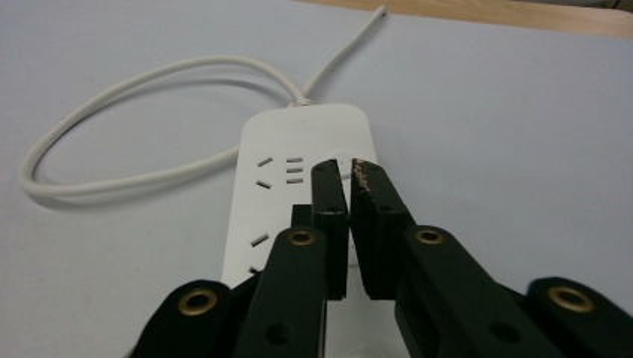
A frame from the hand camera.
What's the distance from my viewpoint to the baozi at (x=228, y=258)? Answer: I don't see any baozi in this image.
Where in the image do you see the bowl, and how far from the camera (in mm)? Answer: There isn't a bowl in this view.
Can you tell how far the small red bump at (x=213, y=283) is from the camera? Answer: I can't answer that: there isn't a small red bump in the photo.
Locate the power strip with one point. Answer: (x=299, y=140)
